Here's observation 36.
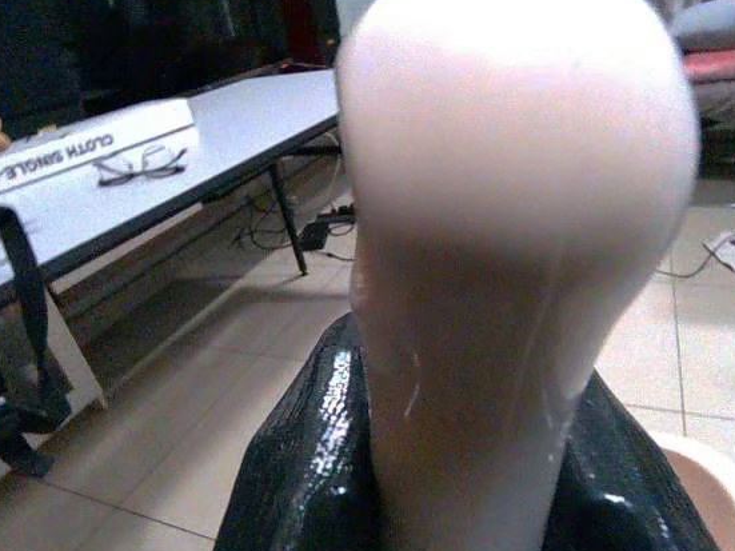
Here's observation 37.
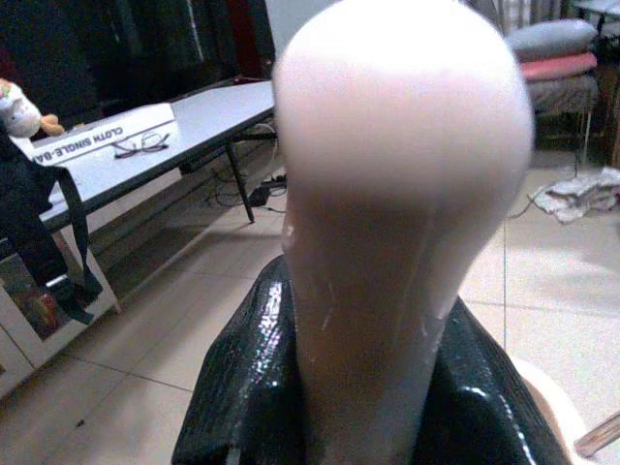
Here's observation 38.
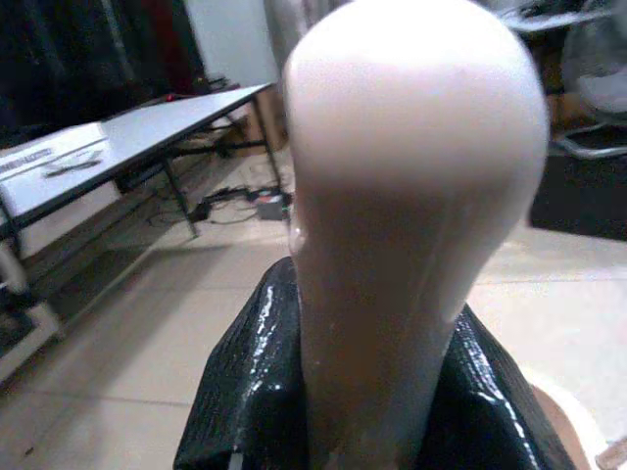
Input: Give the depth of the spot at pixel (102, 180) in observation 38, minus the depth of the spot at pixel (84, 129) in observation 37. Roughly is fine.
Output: -22cm.
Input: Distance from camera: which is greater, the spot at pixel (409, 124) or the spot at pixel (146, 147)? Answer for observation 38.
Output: The spot at pixel (146, 147).
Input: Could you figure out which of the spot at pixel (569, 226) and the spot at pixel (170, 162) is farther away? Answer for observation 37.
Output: The spot at pixel (569, 226).
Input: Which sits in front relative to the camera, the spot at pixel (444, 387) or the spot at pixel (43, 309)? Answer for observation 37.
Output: The spot at pixel (444, 387).
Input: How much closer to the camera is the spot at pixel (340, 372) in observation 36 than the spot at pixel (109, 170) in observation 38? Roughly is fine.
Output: 76cm.
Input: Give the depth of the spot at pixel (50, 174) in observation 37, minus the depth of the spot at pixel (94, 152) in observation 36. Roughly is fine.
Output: -33cm.
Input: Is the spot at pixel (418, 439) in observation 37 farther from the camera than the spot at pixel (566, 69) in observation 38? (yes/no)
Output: No.
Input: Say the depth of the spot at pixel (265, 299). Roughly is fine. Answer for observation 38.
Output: ~7cm.
